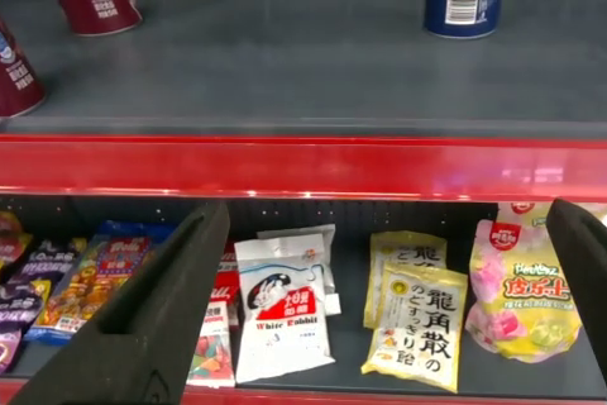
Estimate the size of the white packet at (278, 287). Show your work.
Actual span: about 21.0 cm
Endpoints: (274, 239), (286, 372)
Span in pixels = sqrt((286 - 274)^2 + (372 - 239)^2) = 134 px
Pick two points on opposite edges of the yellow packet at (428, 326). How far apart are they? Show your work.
Actual span: about 12.1 cm
Endpoints: (379, 316), (461, 333)
Span in pixels = sqrt((461 - 379)^2 + (333 - 316)^2) = 84 px
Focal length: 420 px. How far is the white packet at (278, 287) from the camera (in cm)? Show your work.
Distance = focal length * actual span / span in pixels = 420 * 21.0 / 134 = 65.8 cm
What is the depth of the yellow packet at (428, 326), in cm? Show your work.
Distance = focal length * actual span / span in pixels = 420 * 12.1 / 84 = 60.5 cm
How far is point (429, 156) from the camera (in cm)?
25.2
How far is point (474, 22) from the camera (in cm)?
34.6
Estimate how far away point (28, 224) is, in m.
0.80
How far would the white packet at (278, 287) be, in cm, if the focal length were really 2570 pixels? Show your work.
Distance = focal length * actual span / span in pixels = 2570 * 21.0 / 134 = 402.8 cm
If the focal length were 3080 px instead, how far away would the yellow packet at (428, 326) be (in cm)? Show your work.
Distance = focal length * actual span / span in pixels = 3080 * 12.1 / 84 = 443.7 cm
